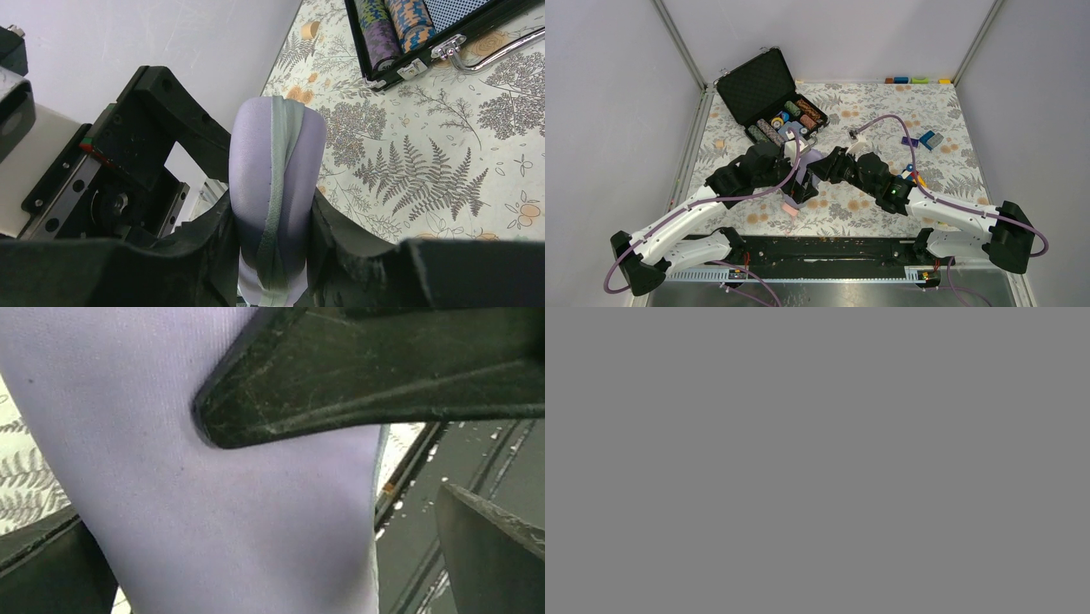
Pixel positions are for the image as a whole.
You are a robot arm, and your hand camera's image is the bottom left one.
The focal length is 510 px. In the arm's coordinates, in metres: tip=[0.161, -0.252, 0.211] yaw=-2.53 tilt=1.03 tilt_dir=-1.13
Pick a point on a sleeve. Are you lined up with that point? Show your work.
Sleeve: pixel (178, 437)
Where the gripper would land, going straight down: (283, 495)
Gap right in the image ~ -0.033 m
Gap up in the image ~ 0.010 m
Image right, in the arm's axes = (cos(yaw), sin(yaw)) = (cos(-2.53), sin(-2.53)) = (-0.819, -0.574)
Image up, in the arm's axes = (-sin(yaw), cos(yaw)) = (0.574, -0.819)
Move = gap right * image right + gap up * image up = -0.033 * (-0.819, -0.574) + 0.010 * (0.574, -0.819) = (0.033, 0.011) m
New position = tip + move = (0.161, -0.252) + (0.033, 0.011) = (0.194, -0.241) m
Length of the move = sqrt(0.033**2 + 0.011**2) = 0.035 m
Lined up (within 0.02 m)? 0.035 >= 0.02, so no
